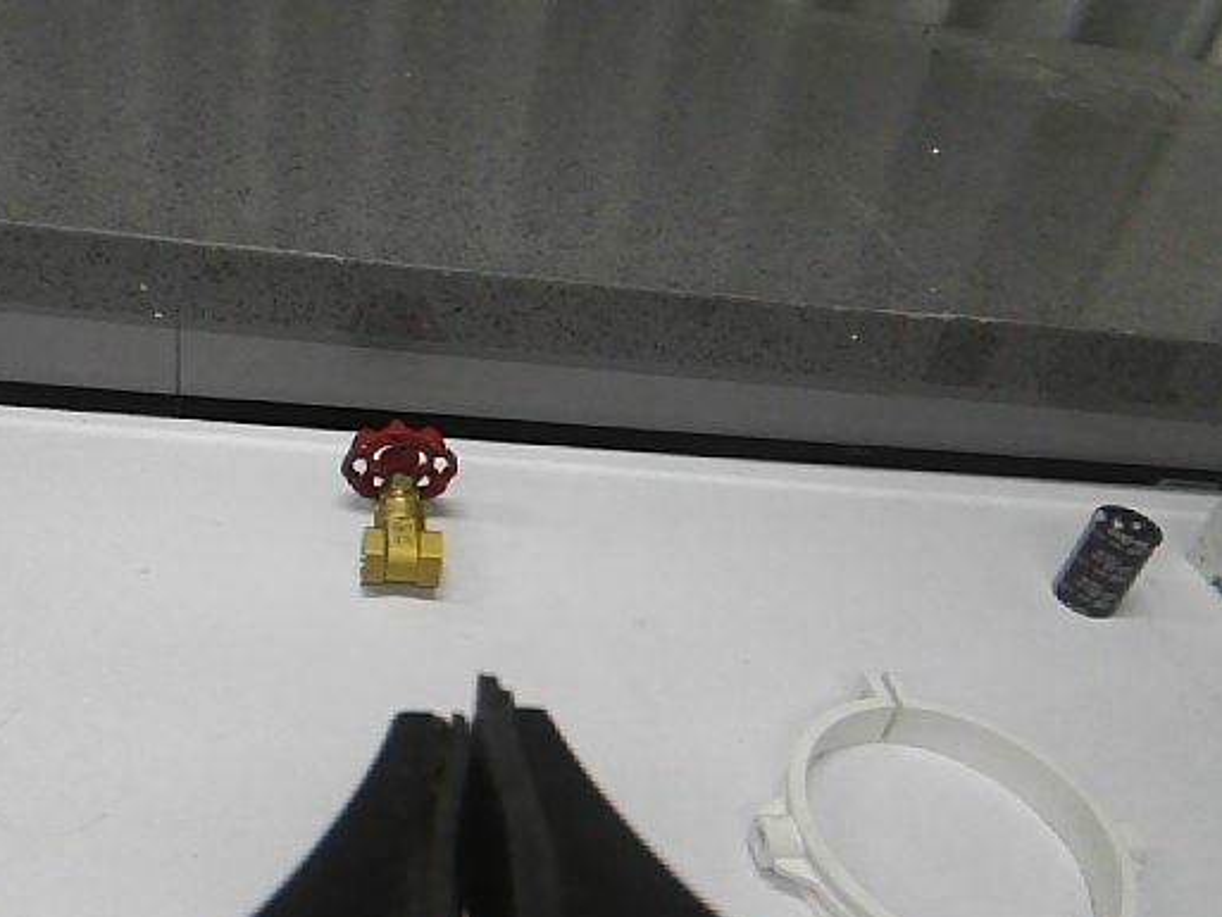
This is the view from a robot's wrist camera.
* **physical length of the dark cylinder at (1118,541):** 5 cm.
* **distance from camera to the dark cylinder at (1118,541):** 52 cm.
